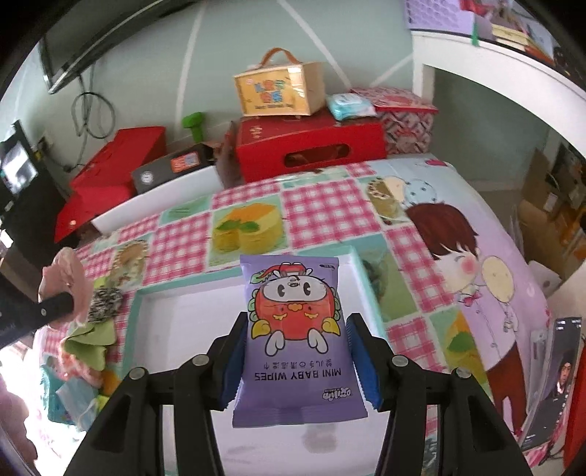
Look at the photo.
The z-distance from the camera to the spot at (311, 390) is 0.085 meters.
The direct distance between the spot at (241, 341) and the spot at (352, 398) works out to 0.056 meters.
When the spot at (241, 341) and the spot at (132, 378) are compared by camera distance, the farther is the spot at (241, 341).
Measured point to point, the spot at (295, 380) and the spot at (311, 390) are 0.008 meters apart.
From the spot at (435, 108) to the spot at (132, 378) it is 0.701 meters.
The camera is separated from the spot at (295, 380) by 0.087 meters.
